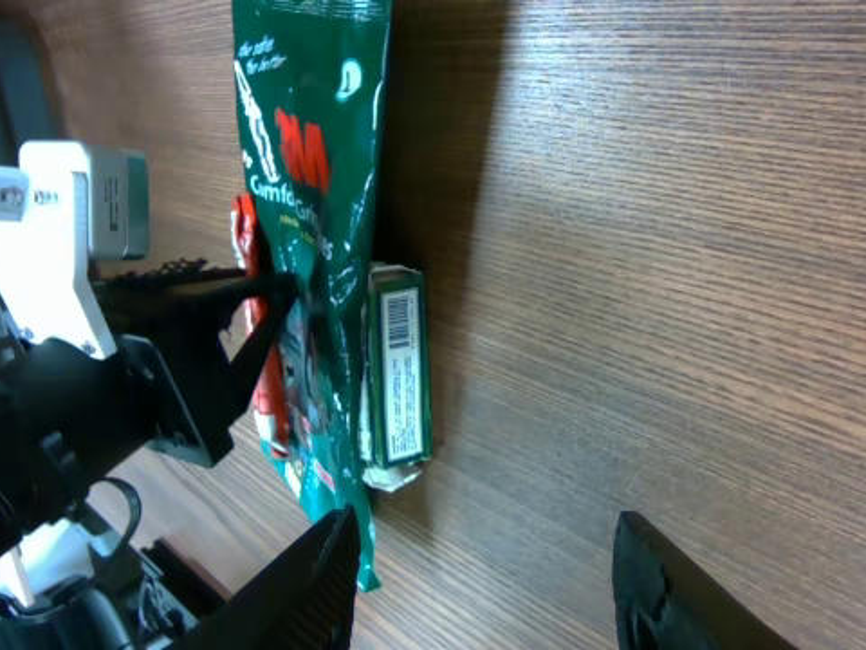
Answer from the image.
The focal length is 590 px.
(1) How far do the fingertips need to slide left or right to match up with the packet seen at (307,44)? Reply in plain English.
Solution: About 0.070 m to the left.
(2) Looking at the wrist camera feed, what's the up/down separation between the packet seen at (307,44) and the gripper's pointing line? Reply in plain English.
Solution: Around 0.076 m up, I think.
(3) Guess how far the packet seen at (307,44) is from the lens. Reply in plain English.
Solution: About 0.225 m from the camera.
